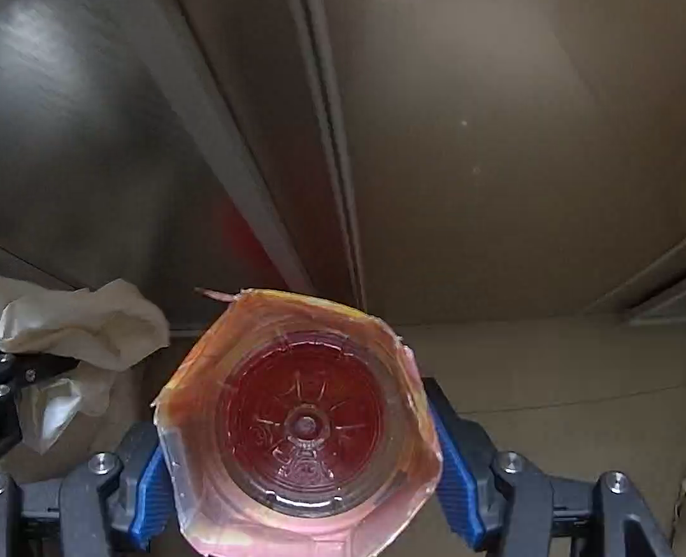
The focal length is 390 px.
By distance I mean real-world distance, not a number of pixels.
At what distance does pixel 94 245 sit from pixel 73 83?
0.203 meters

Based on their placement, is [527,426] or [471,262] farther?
[527,426]

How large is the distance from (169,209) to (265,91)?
125mm

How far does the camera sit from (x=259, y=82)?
13.7 cm

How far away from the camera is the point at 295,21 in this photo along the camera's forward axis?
110 millimetres

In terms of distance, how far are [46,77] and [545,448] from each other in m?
0.713

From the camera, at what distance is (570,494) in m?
0.065

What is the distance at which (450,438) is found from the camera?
0.271ft

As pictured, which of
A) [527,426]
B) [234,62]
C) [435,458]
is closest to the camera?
[435,458]

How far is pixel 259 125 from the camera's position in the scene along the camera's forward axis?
6.41 inches

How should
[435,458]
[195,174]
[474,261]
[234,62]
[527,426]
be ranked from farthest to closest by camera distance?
[527,426]
[474,261]
[195,174]
[234,62]
[435,458]

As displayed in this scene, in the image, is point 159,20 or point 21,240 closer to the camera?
point 159,20

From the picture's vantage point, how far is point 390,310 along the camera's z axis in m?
0.484

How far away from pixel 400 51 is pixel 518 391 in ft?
1.888

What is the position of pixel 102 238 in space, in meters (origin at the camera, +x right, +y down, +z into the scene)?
(-0.193, -0.034, 0.271)

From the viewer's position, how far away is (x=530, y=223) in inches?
10.25

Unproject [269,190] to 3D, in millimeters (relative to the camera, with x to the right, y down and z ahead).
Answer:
(-41, -50, 216)

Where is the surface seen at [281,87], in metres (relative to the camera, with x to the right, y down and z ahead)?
(-0.023, -0.076, 0.141)

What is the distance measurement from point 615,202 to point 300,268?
258 millimetres

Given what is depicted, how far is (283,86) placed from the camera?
0.141 m

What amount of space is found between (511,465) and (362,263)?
264mm

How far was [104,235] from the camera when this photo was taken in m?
0.266

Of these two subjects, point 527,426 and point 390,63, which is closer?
point 390,63
